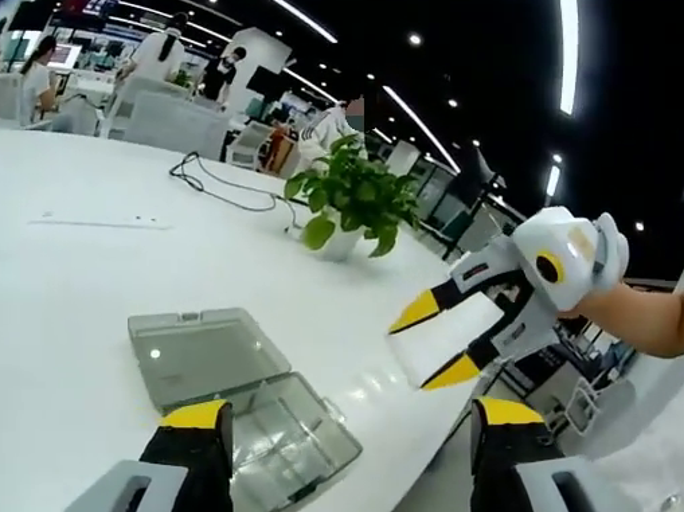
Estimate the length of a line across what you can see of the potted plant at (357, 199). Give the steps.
Physical size ≈ 26.9 cm
Edges: (305, 243), (390, 173)
Size in the image = √((390 - 305)² + (243 - 173)²) = 110 px
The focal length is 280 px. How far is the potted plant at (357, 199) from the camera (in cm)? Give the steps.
Distance = focal length · physical size / size in the image = 280 · 26.9 / 110 = 68.5 cm
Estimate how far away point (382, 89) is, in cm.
427.2
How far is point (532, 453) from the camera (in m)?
0.06
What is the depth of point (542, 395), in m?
2.12
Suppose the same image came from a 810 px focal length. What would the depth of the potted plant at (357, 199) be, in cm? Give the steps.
Distance = focal length · physical size / size in the image = 810 · 26.9 / 110 = 198.1 cm
